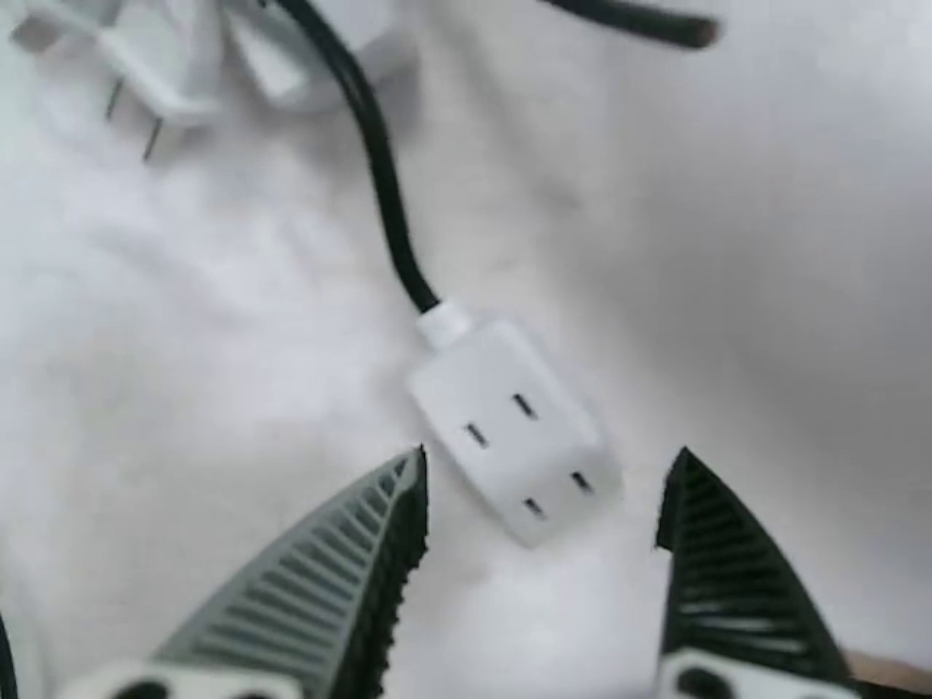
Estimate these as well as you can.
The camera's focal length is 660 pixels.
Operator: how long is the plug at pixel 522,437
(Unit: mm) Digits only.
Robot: 59
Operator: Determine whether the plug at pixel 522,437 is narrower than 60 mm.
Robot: Yes.
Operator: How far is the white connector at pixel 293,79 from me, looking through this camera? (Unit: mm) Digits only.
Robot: 129
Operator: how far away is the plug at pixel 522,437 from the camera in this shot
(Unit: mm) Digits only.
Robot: 146
